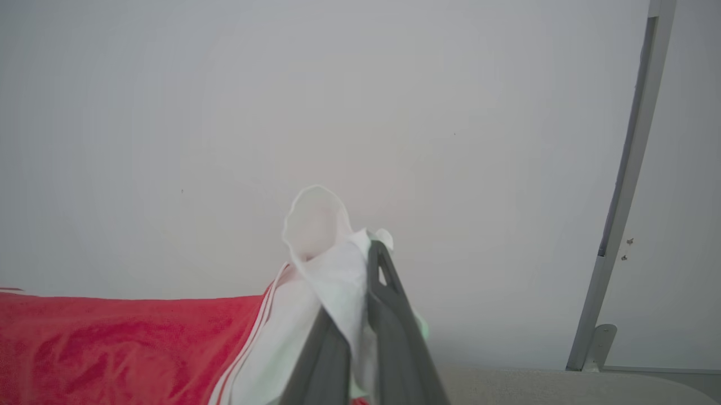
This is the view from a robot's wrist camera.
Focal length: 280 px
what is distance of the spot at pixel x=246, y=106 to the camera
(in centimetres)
It's 47.1cm away.
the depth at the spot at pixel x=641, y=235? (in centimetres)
49.9cm or so.
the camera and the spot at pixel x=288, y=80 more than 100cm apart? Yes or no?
no
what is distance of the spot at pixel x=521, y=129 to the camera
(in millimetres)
That's 398mm.
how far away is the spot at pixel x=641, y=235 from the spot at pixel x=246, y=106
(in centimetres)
They're about 75.1cm apart.
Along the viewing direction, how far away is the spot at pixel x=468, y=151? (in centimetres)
It's roughly 42.9cm from the lens.
